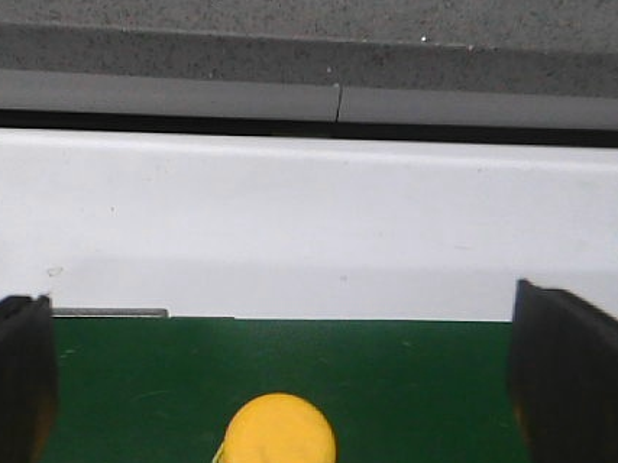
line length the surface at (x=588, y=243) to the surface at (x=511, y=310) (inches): 3.2
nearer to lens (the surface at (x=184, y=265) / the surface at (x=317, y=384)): surface at (x=317, y=384)
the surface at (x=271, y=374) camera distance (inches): 13.4
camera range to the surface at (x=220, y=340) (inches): 13.7
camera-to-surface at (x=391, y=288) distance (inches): 17.8
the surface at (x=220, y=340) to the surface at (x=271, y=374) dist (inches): 1.2
